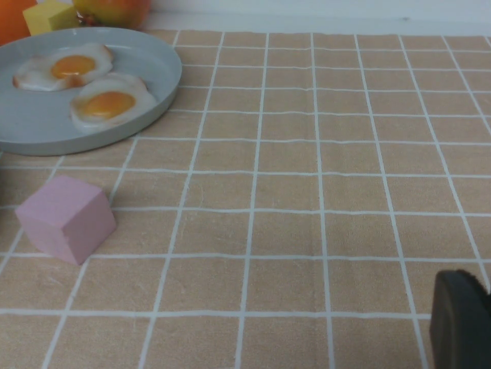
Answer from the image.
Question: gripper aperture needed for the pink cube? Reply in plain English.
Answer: The pink cube: about 52 mm.

